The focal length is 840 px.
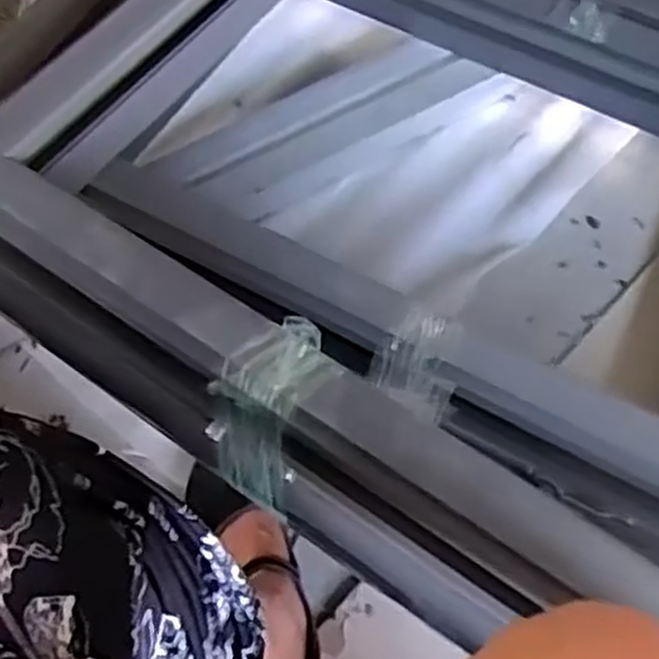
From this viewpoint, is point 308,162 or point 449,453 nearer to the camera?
point 449,453

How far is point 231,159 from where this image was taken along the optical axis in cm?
91.6

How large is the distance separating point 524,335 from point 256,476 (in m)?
0.551

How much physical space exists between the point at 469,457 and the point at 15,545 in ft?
0.648

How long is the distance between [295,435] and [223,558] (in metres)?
0.153

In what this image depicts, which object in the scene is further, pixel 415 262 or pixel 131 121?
pixel 415 262

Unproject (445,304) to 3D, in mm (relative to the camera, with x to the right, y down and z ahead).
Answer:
(118, -27, 871)

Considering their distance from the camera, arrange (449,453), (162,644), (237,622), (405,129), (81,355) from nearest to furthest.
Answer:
(449,453), (162,644), (81,355), (237,622), (405,129)

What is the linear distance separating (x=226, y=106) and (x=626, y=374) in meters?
0.552

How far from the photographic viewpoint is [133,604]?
38.1cm

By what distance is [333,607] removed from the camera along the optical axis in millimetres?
767

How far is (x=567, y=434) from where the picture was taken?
51.2 centimetres

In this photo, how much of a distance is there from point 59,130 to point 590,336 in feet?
2.031

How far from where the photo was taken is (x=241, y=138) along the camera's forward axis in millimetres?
923

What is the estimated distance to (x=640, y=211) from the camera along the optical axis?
972 mm

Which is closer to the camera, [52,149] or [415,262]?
[52,149]

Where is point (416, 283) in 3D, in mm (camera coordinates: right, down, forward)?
(87, -47, 849)

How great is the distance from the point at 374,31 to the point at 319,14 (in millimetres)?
82

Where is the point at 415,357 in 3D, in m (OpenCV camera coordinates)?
(0.051, 0.016, 0.504)

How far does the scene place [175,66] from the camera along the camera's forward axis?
1.878ft

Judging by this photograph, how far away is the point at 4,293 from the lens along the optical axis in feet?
1.620

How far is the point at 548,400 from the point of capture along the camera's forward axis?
0.509 metres

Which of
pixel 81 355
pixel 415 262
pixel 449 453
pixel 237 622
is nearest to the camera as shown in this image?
pixel 449 453
